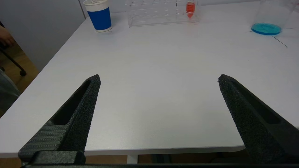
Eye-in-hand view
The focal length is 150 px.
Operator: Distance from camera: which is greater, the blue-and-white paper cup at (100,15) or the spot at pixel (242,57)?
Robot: the blue-and-white paper cup at (100,15)
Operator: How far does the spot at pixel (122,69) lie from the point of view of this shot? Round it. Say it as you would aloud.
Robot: thirty-five centimetres
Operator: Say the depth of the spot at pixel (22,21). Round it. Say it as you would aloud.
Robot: seventy-two centimetres
